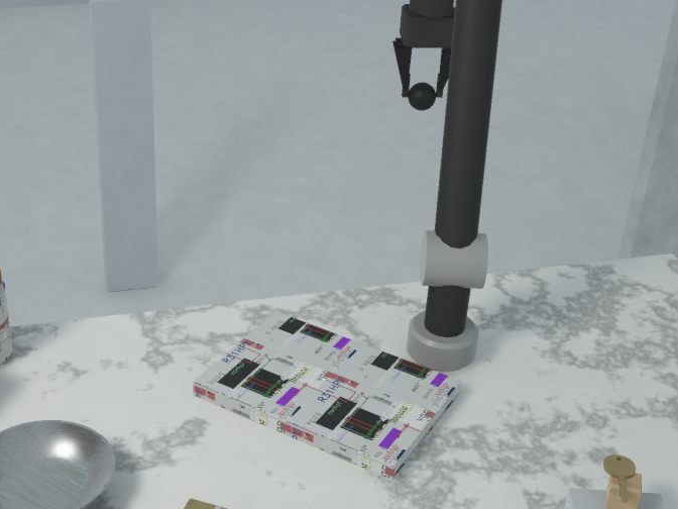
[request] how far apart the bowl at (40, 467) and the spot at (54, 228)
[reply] about 164.0 centimeters
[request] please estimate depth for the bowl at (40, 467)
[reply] about 94.6 centimeters
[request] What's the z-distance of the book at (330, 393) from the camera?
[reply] about 104.1 centimeters
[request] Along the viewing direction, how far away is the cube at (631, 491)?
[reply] about 89.6 centimeters
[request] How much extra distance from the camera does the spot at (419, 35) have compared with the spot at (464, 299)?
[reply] about 34.0 centimeters
